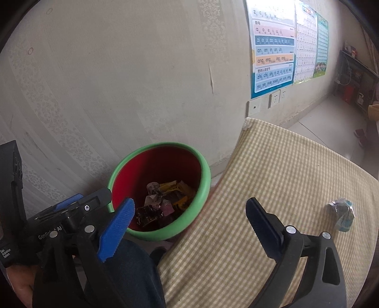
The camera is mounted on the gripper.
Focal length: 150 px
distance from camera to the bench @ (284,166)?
28.6cm
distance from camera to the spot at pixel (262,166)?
29.9cm
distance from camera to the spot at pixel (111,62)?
25.6cm
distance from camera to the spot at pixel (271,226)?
7.1cm
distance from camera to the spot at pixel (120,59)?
26.1cm
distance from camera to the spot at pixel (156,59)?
30.5cm
